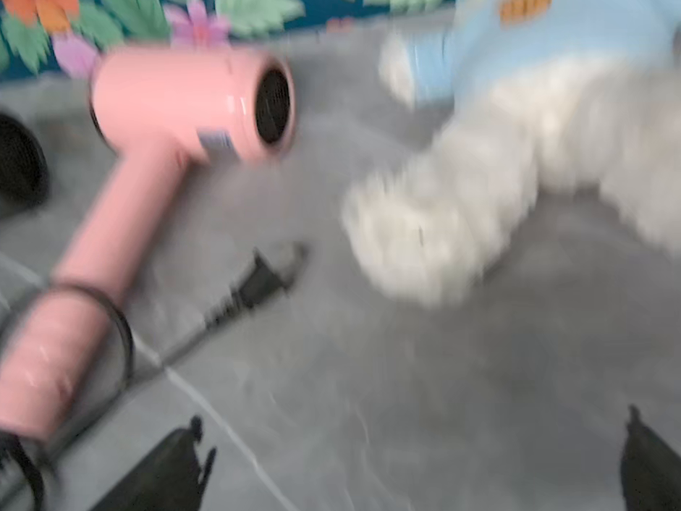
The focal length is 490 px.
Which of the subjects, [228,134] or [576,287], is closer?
[576,287]

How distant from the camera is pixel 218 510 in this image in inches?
9.28

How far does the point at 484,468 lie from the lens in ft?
0.708

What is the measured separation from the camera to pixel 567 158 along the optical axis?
0.710 feet

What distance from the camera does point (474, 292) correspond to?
253mm

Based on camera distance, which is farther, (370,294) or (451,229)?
(370,294)

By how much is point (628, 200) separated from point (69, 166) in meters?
0.378

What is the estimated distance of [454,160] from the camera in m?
0.211

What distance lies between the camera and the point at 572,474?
207 millimetres

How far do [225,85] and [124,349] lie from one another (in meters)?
0.146

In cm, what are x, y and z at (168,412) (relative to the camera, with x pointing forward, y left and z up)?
(26.4, 8.2, -6.9)

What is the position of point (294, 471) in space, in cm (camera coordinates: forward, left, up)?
(23.5, 1.8, -8.7)

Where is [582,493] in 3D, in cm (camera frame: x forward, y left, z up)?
(20.3, -9.9, -8.8)

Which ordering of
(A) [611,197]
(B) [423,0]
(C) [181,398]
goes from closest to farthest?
(A) [611,197] < (C) [181,398] < (B) [423,0]

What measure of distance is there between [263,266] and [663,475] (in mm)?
224

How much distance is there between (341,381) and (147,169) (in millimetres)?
163

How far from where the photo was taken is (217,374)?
267 millimetres

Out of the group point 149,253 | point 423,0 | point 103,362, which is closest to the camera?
point 103,362

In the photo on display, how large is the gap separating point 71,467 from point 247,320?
3.91 inches

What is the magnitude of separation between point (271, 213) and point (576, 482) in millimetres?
206

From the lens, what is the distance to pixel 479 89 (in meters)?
0.231

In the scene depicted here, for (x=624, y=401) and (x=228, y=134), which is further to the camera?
(x=228, y=134)

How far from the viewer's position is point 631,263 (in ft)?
0.787
